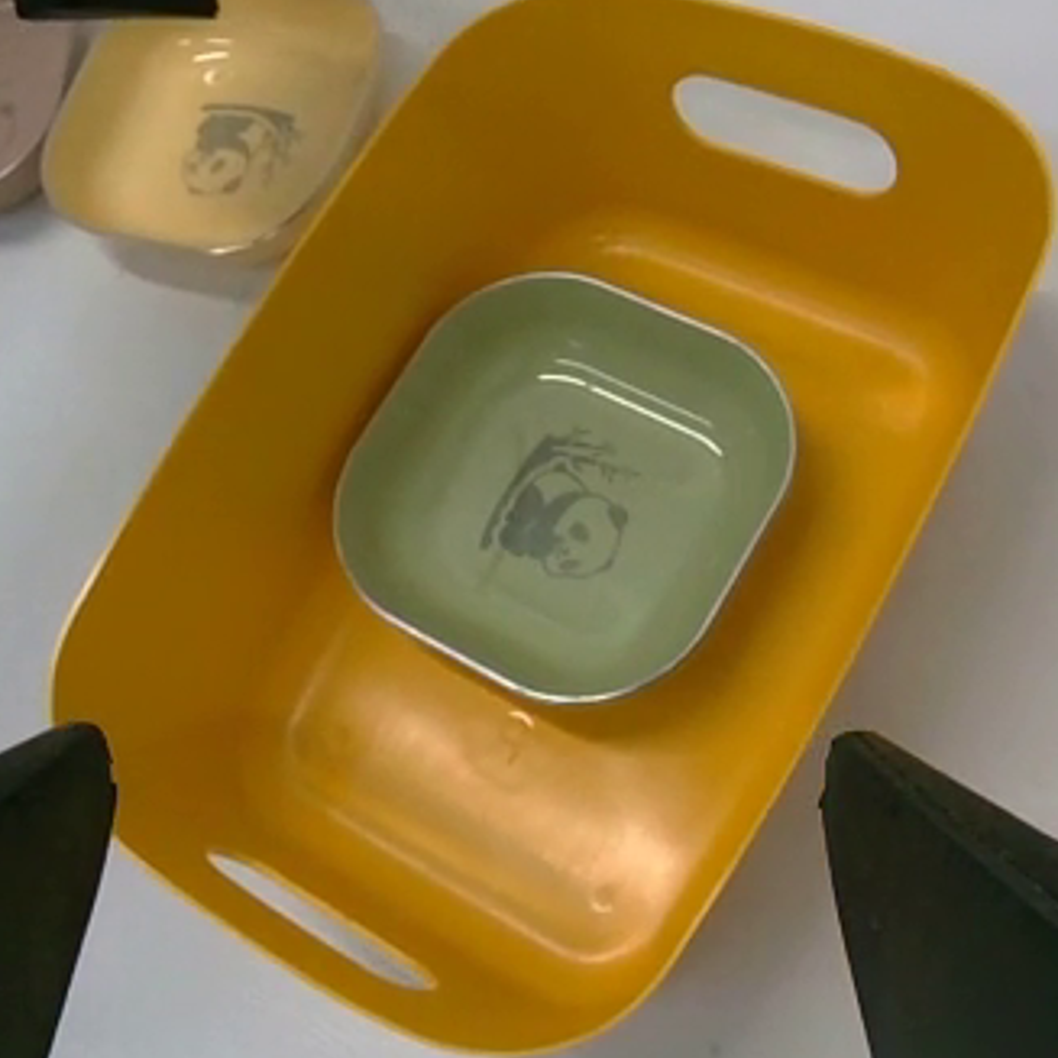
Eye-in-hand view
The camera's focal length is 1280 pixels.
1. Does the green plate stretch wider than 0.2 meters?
no
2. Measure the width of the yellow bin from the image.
About 0.225 meters across.
